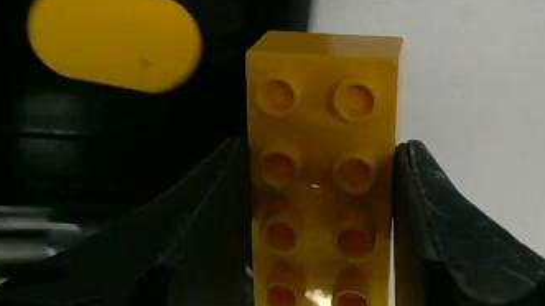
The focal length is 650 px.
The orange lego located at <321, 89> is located 24 mm from the end effector's fingertips.
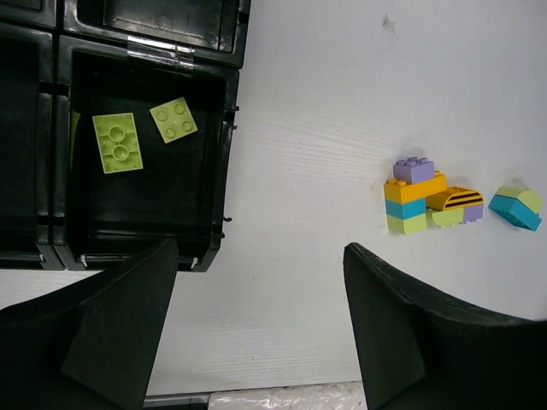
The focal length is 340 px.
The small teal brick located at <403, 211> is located 275 mm from the end effector's fingertips.
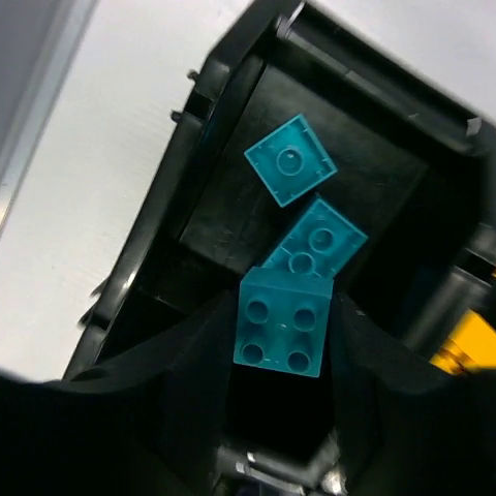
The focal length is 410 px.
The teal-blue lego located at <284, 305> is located 13 mm from the end effector's fingertips.
